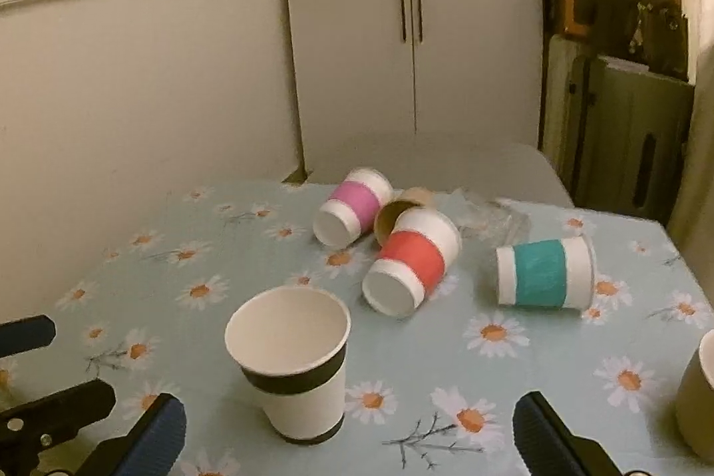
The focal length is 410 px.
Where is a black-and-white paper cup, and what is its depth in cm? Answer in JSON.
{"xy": [286, 337], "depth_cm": 23.4}
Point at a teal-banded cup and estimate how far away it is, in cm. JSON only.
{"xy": [545, 271], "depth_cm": 33.2}
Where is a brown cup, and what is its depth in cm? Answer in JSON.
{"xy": [416, 196], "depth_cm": 44.4}
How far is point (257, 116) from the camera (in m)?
1.413
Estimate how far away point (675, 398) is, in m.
0.252
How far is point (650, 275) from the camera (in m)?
0.391
